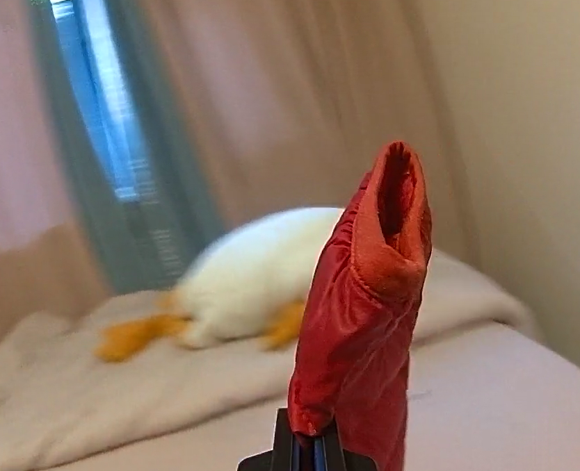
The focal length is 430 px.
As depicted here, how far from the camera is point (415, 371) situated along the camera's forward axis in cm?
69.9

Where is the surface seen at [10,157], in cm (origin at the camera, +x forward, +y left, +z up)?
(127.3, 97.8, 31.9)

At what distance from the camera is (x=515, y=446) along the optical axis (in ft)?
1.473

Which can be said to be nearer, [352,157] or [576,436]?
[576,436]

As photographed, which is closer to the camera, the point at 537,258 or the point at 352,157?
the point at 537,258

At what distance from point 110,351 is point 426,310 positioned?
0.766 m

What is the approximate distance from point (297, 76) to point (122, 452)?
118.2 centimetres

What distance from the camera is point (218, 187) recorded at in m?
1.376

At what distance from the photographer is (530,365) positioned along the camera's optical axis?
0.596 m

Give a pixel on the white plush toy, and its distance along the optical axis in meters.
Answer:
(263,279), 0.828 meters

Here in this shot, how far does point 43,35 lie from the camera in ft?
3.887

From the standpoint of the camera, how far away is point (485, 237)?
1364 millimetres

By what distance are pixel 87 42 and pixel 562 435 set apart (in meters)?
1.598

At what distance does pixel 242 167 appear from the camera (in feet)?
4.537

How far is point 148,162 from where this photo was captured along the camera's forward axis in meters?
1.327

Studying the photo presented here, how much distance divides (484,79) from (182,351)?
3.575ft

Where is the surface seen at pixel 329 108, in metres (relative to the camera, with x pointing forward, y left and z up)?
(1.373, -0.128, 0.422)
